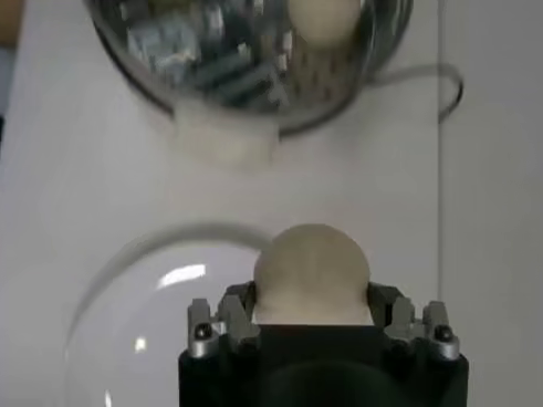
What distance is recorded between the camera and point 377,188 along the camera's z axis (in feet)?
1.74

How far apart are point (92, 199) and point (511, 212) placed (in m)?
0.61

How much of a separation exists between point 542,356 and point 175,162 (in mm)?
617

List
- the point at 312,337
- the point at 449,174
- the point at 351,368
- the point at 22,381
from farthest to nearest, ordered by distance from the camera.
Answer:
the point at 449,174 > the point at 22,381 > the point at 312,337 > the point at 351,368

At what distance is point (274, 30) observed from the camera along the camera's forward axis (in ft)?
1.22

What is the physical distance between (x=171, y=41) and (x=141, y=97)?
0.504 ft

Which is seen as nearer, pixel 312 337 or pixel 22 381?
pixel 312 337

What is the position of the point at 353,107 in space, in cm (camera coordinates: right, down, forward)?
(12.2, -14.2, 53.9)

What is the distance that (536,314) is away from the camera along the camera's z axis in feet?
1.78

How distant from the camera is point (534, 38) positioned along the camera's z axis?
2.035 ft

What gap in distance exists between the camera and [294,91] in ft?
1.20

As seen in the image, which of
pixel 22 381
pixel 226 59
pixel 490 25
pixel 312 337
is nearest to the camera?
pixel 312 337

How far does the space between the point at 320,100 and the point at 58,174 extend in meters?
0.32

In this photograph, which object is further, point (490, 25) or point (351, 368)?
point (490, 25)

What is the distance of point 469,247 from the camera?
53.9 centimetres

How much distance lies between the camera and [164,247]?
456mm

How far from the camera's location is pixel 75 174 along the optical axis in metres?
0.46

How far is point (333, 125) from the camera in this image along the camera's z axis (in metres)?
0.53

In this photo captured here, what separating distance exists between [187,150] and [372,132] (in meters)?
0.27

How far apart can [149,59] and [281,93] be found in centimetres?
12.4

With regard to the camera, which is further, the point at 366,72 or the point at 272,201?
the point at 272,201

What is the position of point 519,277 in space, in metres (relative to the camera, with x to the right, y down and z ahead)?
(0.389, 0.115, 0.547)

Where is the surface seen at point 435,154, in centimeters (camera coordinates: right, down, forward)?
(25.4, -7.6, 55.4)
